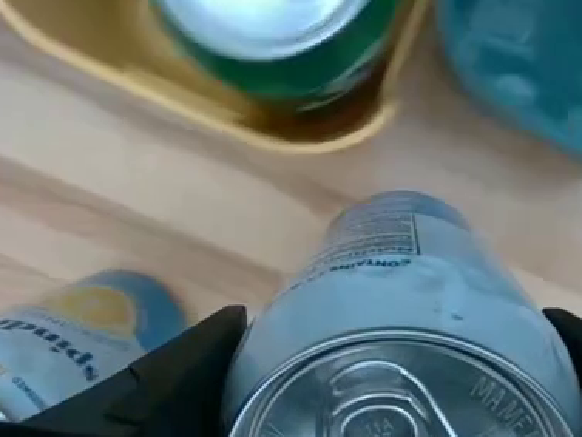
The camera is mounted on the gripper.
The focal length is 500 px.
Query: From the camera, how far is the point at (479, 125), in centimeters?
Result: Roughly 22.7 centimeters
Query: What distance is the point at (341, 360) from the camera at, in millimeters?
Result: Roughly 65 millimeters
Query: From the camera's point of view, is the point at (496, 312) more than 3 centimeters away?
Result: Yes
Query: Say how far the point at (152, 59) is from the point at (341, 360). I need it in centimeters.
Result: Roughly 20.6 centimeters
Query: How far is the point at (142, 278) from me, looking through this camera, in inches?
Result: Roughly 9.6 inches
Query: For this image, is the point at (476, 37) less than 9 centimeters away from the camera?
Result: No
